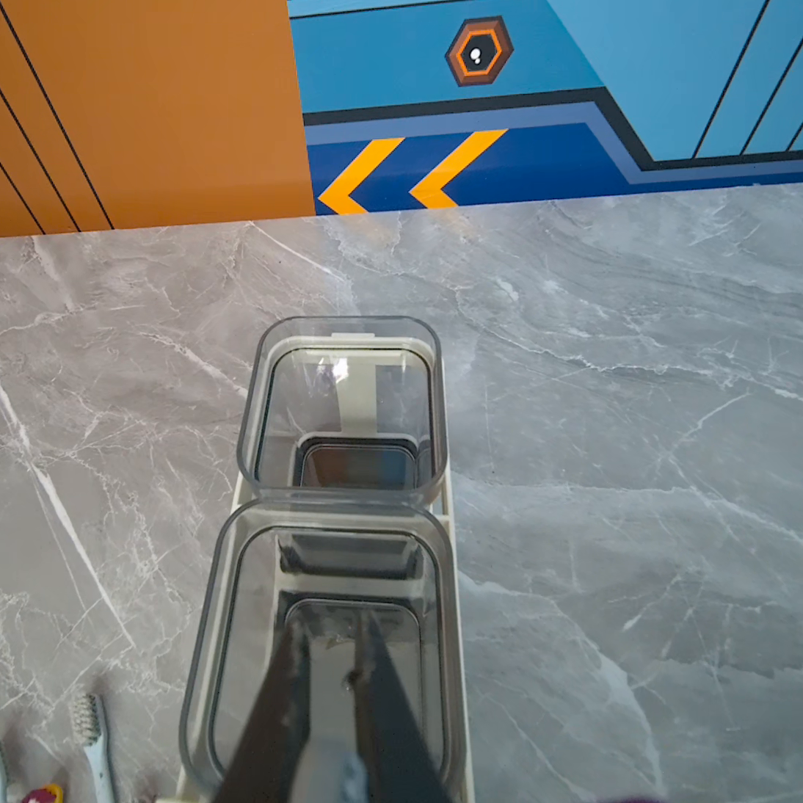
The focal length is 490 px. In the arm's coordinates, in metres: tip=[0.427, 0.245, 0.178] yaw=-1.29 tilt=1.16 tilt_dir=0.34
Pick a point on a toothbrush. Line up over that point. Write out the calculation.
Toothbrush: pixel (89, 713)
Going straight down, the gripper lands at: (376, 731)
Error right in the image ≈ -0.132 m
Error up in the image ≈ 0.005 m
Image right, in the arm's axes = (cos(yaw), sin(yaw)) = (cos(-1.29), sin(-1.29)) = (0.277, -0.961)
Image up, in the arm's axes = (-sin(yaw), cos(yaw)) = (0.961, 0.277)
Move = error right × image right + error up × image up = -0.132 × (0.277, -0.961) + 0.005 × (0.961, 0.277) = (-0.032, 0.128) m
New position = tip + move = (0.427, 0.245) + (-0.032, 0.128) = (0.395, 0.373) m
Distance to move = √((-0.032)² + 0.128²) = 0.132 m
Already lined up (within 0.02 m)? 0.132 ≥ 0.02, so no
